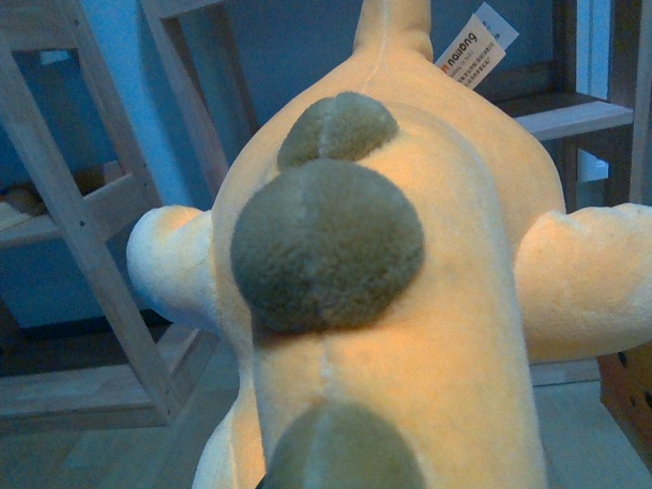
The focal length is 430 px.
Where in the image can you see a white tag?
(475,46)

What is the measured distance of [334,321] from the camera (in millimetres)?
61

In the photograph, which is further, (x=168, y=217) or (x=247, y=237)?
(x=168, y=217)

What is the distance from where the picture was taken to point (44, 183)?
0.70 metres

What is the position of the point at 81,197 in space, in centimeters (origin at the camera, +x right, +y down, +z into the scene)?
(-42.5, -8.2, 74.6)

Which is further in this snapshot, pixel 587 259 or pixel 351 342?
pixel 587 259

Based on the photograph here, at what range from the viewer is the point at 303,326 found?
0.203 ft

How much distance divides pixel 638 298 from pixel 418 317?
78mm

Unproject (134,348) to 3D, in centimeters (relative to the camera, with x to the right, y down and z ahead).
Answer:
(-37.4, 20.3, 82.9)

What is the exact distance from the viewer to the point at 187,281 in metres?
0.14

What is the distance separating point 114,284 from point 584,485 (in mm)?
840

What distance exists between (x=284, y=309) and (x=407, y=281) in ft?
0.06

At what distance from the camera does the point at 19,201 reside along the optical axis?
85.2cm

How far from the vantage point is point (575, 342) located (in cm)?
11.3

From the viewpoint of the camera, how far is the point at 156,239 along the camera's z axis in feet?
0.50

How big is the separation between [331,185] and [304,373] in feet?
0.09

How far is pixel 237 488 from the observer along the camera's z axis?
0.324ft

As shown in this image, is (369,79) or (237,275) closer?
(237,275)
